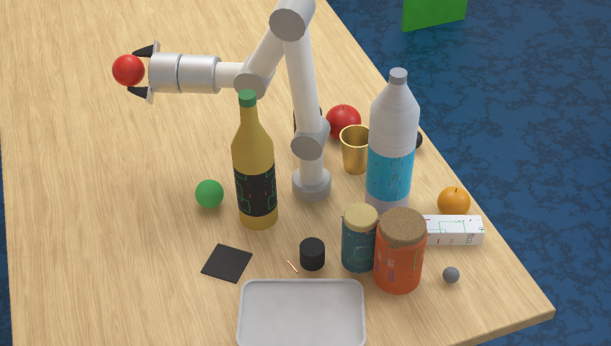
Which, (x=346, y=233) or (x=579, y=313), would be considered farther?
(x=579, y=313)

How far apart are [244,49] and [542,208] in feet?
4.41

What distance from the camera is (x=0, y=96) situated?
163.8 cm

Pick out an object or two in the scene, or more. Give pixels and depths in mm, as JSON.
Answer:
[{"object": "jar", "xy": [359, 237], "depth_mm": 1167}, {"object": "cup", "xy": [354, 153], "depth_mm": 1373}]

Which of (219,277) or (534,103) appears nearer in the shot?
(219,277)

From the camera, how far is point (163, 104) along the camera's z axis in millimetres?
1605

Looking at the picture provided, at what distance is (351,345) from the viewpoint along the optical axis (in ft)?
3.72

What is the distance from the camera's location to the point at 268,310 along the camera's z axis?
1187 millimetres

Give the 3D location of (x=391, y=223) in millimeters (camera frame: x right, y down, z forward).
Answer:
(142, 83, 1134)

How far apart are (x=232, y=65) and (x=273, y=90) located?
381 millimetres

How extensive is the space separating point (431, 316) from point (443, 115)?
1.83 metres

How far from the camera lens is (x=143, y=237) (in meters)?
1.31

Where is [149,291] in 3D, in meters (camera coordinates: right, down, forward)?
(-0.278, 0.212, 1.224)

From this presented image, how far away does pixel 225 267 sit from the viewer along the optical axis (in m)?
1.25

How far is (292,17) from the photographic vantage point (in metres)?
1.09

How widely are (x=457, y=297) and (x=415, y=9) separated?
2.32 meters

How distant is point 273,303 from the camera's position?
3.926 feet

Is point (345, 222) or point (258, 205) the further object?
point (258, 205)
